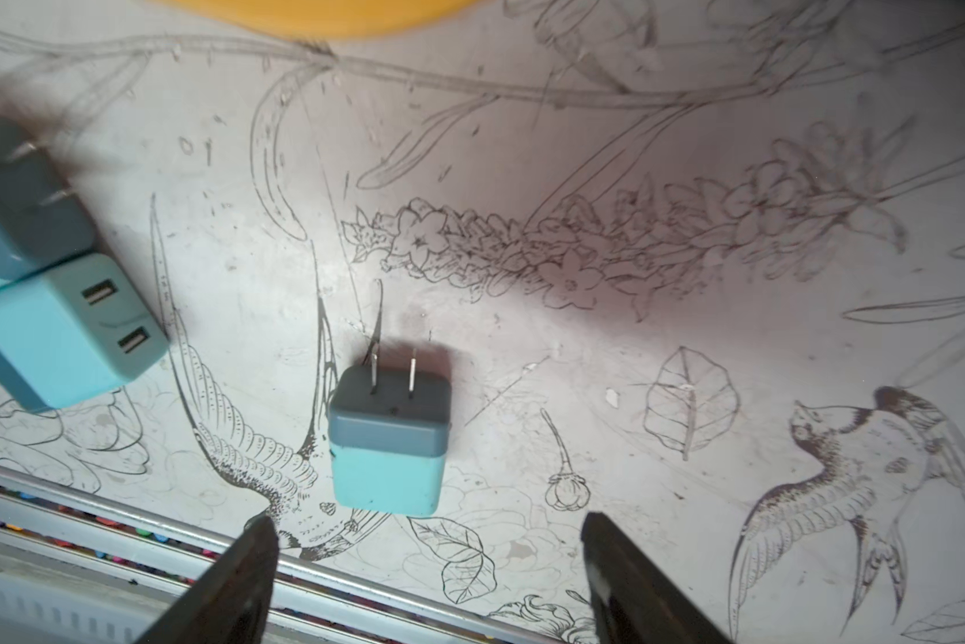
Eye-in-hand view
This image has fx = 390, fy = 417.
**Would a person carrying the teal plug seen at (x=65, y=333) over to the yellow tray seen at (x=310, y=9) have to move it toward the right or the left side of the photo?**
right

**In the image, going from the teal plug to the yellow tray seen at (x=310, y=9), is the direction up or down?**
up

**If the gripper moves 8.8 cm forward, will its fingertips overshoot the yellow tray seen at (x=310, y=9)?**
yes

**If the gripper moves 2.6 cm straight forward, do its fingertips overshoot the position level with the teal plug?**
no

